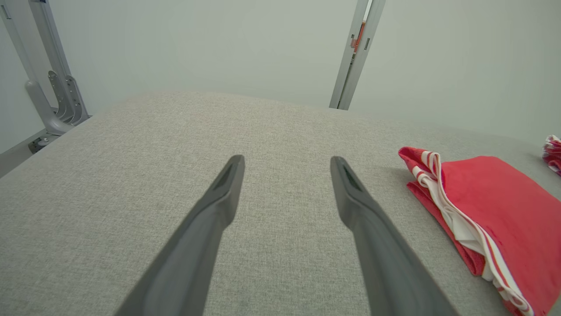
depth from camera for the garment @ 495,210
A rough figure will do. Approximately 9 inches.
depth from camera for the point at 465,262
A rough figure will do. Approximately 8 inches.
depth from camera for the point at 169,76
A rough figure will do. Approximately 30 inches.
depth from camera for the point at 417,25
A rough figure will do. Approximately 26 inches.
